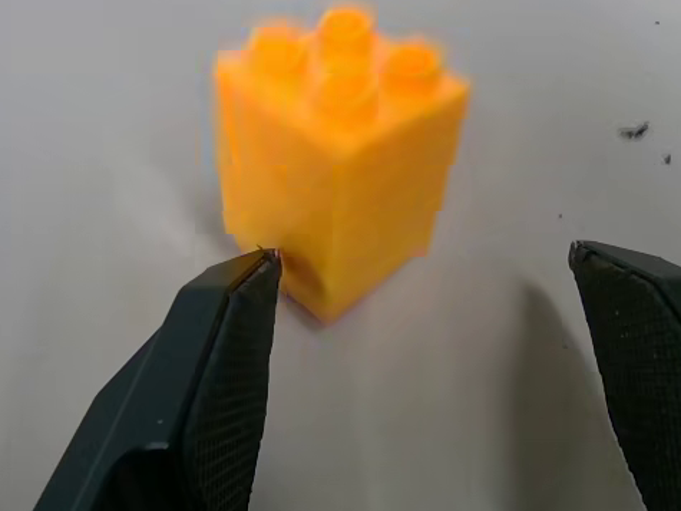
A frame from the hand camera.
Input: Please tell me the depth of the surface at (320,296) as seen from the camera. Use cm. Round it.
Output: 10 centimeters
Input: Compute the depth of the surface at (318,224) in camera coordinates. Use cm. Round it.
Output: 9 centimeters
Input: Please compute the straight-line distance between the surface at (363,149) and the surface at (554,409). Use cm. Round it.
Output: 6 centimeters
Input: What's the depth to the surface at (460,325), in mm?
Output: 108 millimeters
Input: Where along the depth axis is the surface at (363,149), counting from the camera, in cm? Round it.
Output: 8 centimeters
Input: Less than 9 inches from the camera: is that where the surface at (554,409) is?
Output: yes
